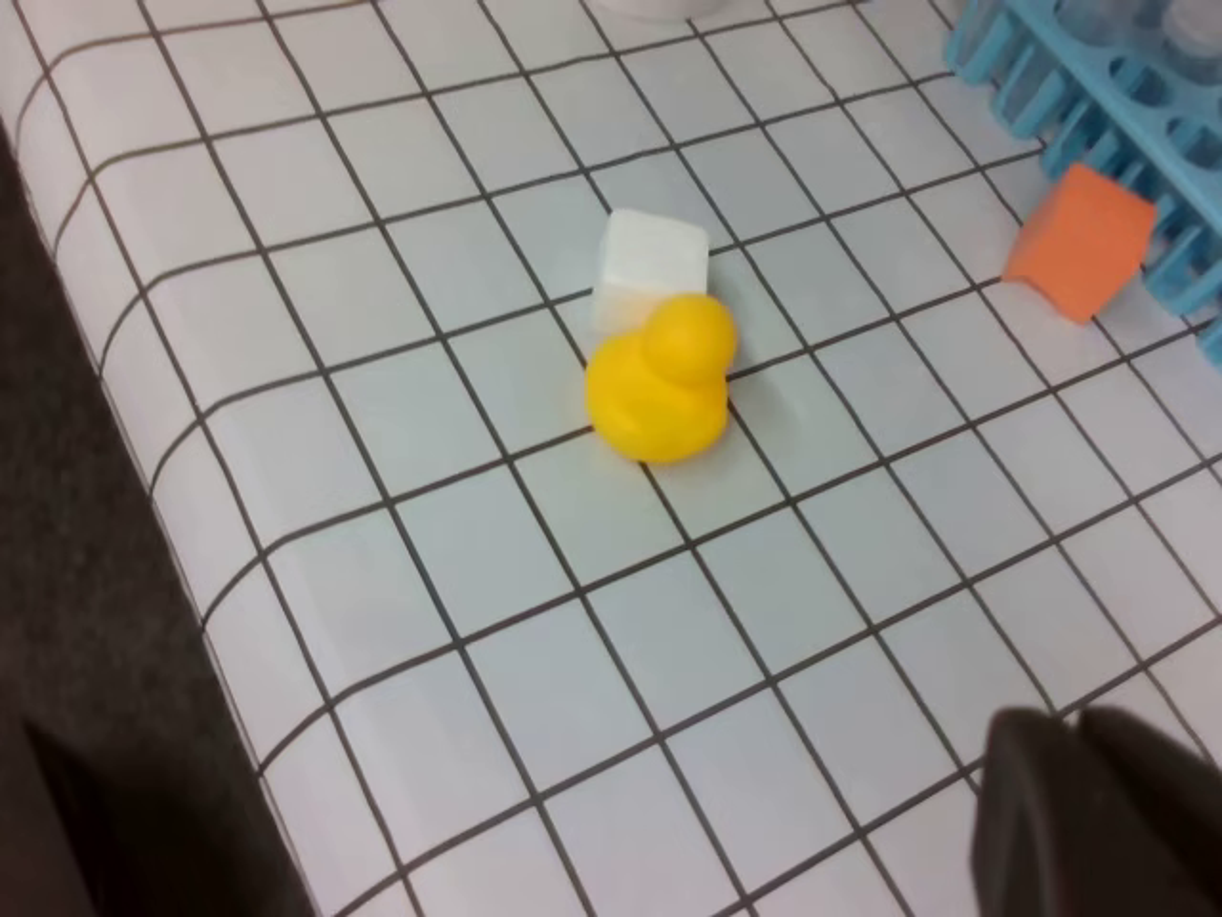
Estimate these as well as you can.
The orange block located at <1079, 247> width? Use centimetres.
4.2 cm
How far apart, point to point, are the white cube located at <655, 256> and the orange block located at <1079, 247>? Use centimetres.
16.2 cm
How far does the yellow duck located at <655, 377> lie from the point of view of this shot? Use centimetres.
34.6 cm
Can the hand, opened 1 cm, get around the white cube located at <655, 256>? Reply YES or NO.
NO
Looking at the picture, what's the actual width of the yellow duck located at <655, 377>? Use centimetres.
4.2 cm
